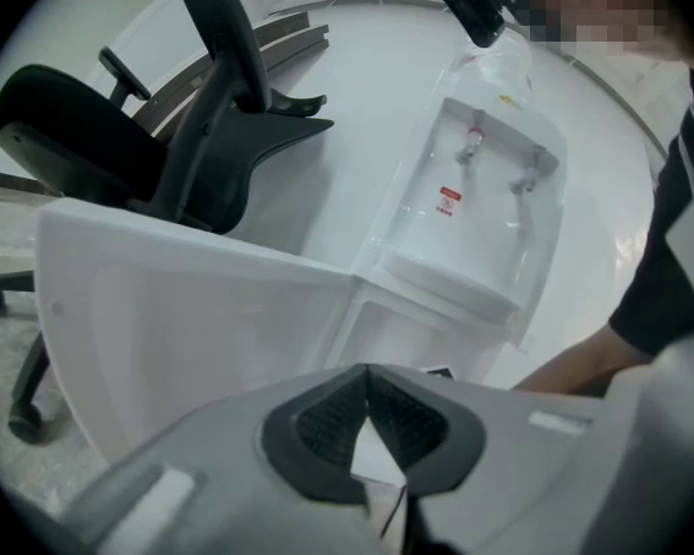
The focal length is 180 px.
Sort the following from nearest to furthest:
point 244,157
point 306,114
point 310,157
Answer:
1. point 244,157
2. point 306,114
3. point 310,157

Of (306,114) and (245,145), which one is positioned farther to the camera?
(306,114)

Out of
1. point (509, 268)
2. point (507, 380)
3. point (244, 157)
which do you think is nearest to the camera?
point (509, 268)

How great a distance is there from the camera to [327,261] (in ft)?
2.473

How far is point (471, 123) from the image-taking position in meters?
0.210

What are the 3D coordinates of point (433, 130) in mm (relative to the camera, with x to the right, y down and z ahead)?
(130, -225, 219)

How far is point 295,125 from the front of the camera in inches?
21.22

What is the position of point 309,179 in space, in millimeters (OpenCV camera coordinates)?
(-173, -438, 763)

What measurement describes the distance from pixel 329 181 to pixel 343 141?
0.688 ft

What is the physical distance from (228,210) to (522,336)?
623 millimetres

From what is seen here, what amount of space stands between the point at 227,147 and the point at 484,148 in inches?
25.99

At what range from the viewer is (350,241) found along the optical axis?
72.9 centimetres

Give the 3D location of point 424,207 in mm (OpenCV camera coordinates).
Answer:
(112, -103, 247)

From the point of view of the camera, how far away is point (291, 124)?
0.544 meters

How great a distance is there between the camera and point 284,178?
79.1 centimetres

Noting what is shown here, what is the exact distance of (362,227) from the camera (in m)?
0.715

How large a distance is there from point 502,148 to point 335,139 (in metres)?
0.735

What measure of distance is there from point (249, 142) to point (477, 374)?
2.653 feet

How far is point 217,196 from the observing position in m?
0.368

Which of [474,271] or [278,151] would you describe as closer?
[474,271]

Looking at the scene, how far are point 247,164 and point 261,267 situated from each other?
1.478ft

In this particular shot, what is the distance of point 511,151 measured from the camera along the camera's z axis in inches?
8.11

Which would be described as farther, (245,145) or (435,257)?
(245,145)
